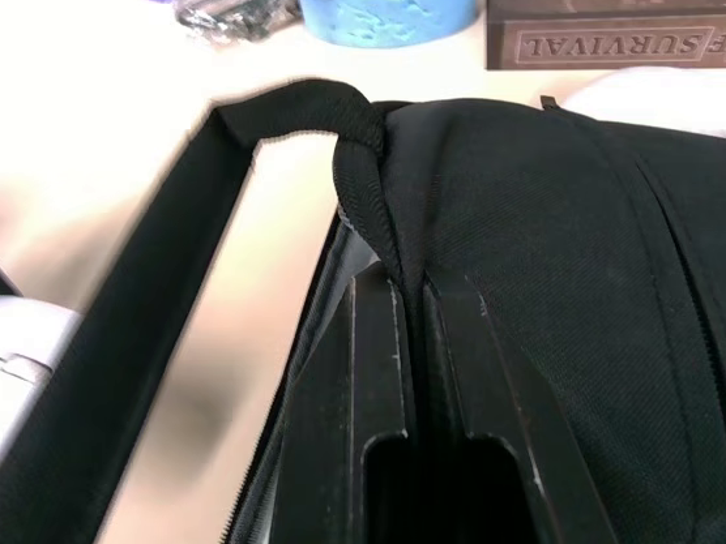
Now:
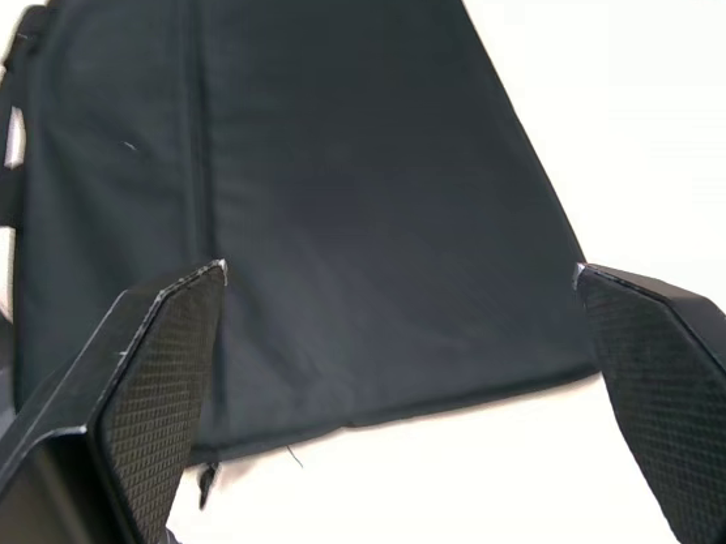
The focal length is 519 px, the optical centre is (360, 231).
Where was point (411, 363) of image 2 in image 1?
out of view
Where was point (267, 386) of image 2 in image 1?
out of view
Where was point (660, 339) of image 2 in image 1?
on the gripper
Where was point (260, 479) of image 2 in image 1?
out of view
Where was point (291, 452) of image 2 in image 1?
out of view
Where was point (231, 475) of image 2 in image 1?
out of view
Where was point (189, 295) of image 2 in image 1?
on the gripper
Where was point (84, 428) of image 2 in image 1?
on the gripper
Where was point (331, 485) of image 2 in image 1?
out of view
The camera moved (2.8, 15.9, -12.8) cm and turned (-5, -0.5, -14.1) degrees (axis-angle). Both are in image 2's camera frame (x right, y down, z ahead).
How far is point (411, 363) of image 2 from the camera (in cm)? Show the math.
Same point in image 1: out of view, so can't triangulate
Depth by eye: about 25.0 cm
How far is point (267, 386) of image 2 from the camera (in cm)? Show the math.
Same point in image 1: out of view, so can't triangulate
Depth by eye: about 24.1 cm
